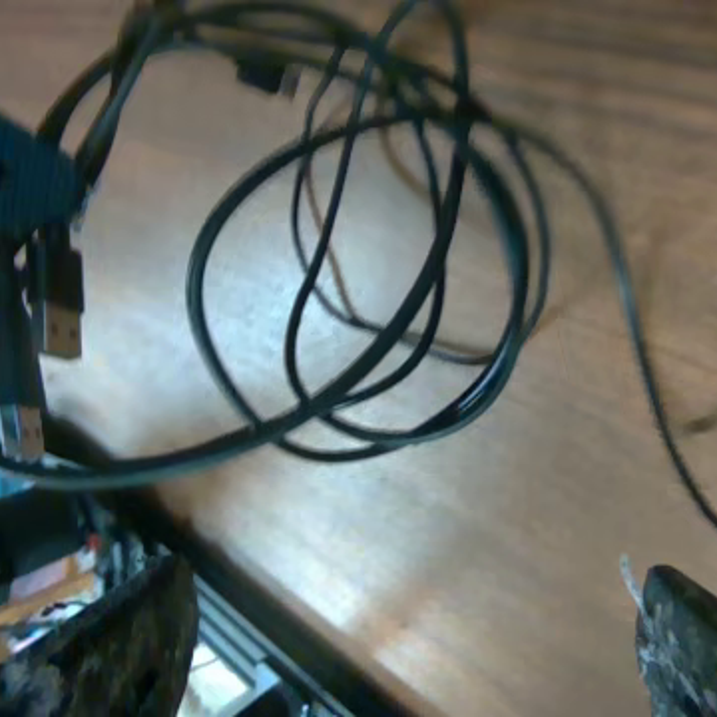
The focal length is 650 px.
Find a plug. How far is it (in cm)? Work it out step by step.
Position in the image: (14, 375)
Opposite edges: (9, 261), (20, 458)
Size in the image = √((20 - 9)² + (458 - 261)²) = 197 px
True size ≈ 4.8 cm
Depth = focal length · true size / size in the image = 650 · 4.8 / 197 = 15.8 cm
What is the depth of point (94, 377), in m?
0.502
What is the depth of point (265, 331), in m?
0.350
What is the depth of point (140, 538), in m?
0.462
